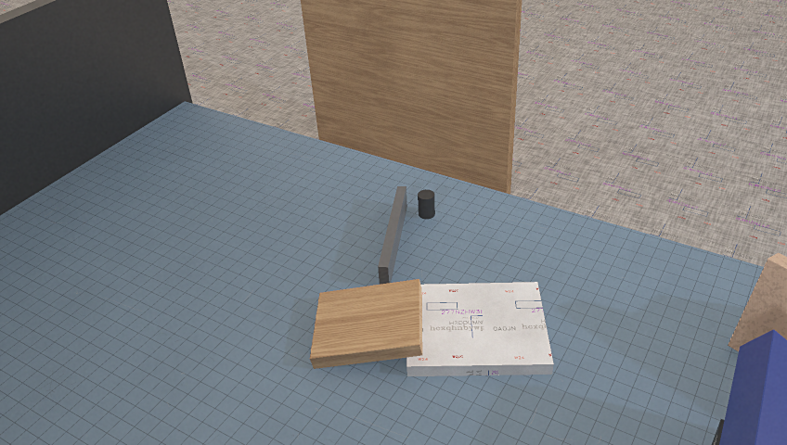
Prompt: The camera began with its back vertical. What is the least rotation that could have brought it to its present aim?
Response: 38°

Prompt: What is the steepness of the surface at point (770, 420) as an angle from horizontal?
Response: 33°

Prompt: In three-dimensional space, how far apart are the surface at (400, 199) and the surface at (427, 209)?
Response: 3 cm

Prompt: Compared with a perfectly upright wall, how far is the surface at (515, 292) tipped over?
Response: 90°

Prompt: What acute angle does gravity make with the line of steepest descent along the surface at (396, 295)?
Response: 81°

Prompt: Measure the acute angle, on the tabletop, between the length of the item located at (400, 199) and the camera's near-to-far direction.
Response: 11°

